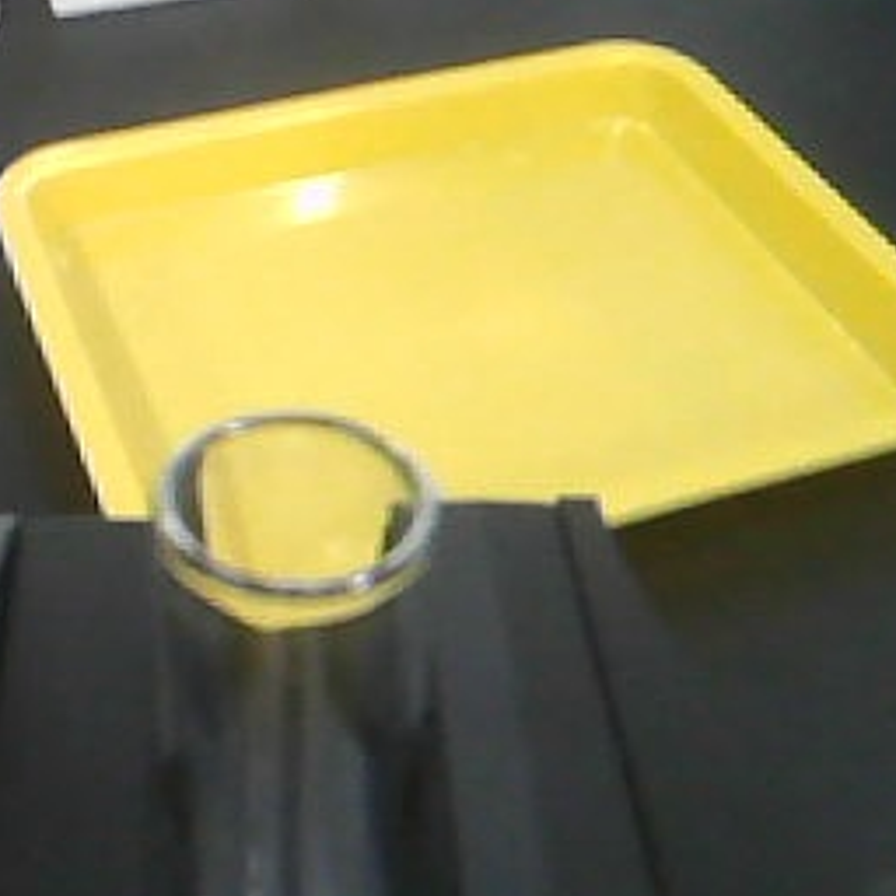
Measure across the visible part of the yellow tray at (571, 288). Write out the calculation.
Physical span: about 33.1 cm
Opposite edges: (56, 382), (876, 233)
Span in pixels = sqrt((876 - 56)^2 + (382 - 233)^2) = 833 px
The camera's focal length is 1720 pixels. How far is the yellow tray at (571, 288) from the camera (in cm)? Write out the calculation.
Distance from the camera = focal length * physical span / span in pixels = 1720 * 33.1 / 833 = 68.3 cm
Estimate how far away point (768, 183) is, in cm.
73.3
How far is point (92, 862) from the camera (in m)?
0.090
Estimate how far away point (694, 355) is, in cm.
67.4
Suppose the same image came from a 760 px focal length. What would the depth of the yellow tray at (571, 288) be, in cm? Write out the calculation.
Distance from the camera = focal length * physical span / span in pixels = 760 * 33.1 / 833 = 30.2 cm
